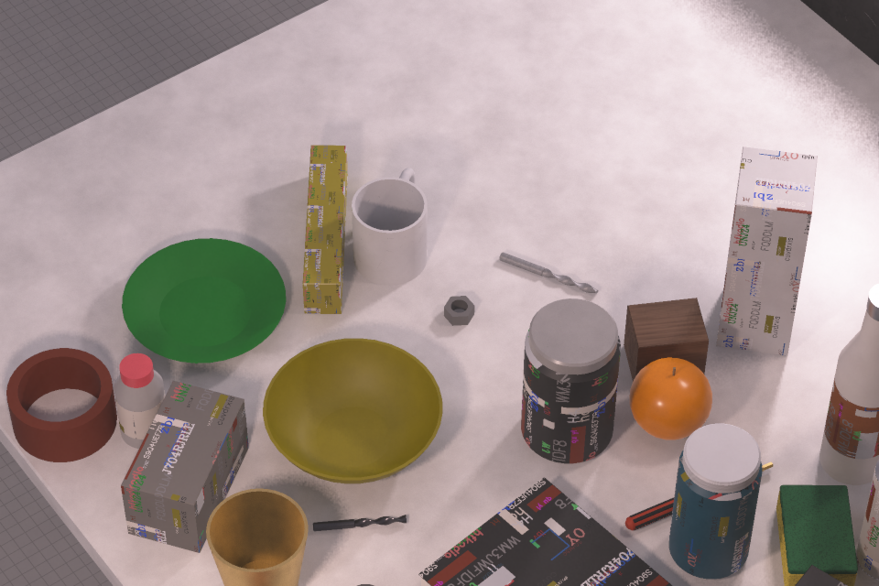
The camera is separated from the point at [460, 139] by 260 cm.
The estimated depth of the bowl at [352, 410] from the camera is 237 cm.
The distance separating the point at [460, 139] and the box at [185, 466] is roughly 54 cm.
